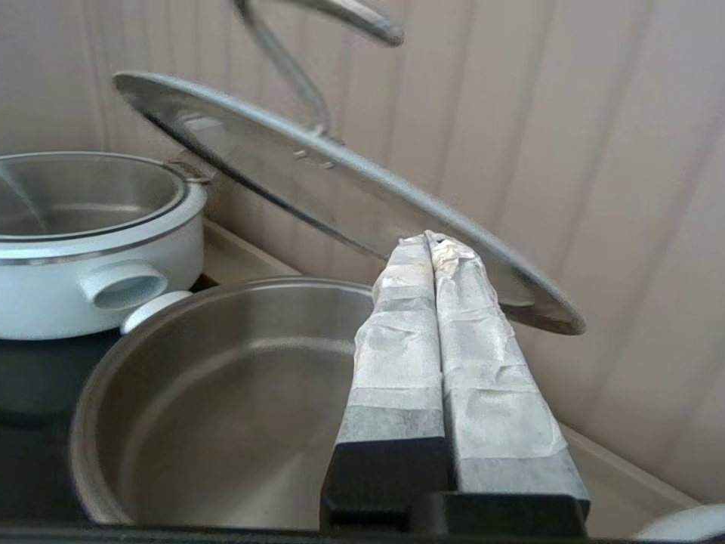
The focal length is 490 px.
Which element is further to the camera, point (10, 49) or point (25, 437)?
point (10, 49)

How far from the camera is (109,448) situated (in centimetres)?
34.7

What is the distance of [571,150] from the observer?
39.6 cm

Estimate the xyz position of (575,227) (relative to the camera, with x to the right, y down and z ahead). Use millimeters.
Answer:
(190, -40, 415)

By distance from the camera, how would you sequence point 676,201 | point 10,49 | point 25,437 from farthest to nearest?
point 10,49
point 25,437
point 676,201

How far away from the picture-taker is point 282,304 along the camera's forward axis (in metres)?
0.51

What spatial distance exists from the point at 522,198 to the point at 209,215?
23.01 inches

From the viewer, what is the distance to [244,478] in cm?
40.3

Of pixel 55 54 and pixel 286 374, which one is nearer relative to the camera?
pixel 286 374

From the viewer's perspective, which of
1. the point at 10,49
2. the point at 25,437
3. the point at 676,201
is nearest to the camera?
the point at 676,201

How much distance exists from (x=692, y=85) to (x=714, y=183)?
7.3 centimetres

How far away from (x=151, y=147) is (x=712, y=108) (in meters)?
0.80

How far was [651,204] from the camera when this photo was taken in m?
0.37

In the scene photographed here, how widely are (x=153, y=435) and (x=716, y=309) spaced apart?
18.29 inches

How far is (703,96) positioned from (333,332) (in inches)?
15.14

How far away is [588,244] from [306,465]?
317 mm

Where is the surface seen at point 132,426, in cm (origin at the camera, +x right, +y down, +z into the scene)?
(-18.0, 12.2, 38.8)

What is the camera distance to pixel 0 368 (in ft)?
1.73

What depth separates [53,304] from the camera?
1.739ft

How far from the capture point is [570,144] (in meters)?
0.39

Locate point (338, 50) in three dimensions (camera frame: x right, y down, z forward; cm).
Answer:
(-2.4, -23.9, 52.0)

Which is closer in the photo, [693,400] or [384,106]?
[693,400]

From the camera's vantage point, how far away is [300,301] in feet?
1.67
